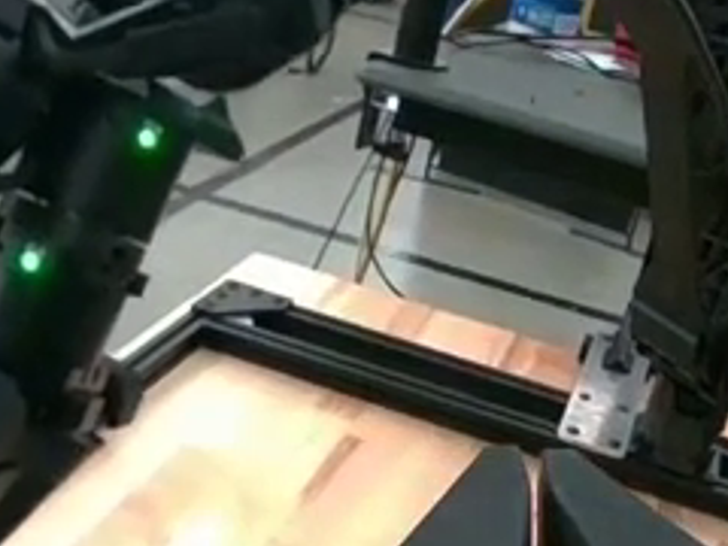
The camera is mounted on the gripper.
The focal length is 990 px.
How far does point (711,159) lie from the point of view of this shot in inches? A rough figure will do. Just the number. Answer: 21
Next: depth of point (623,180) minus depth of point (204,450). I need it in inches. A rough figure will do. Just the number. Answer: 12
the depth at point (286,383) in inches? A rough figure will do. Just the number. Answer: 29
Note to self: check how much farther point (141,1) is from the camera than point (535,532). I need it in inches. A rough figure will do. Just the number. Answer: 11
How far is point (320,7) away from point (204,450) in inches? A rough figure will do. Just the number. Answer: 14
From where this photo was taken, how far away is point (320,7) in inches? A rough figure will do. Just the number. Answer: 14
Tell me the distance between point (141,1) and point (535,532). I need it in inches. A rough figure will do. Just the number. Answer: 12
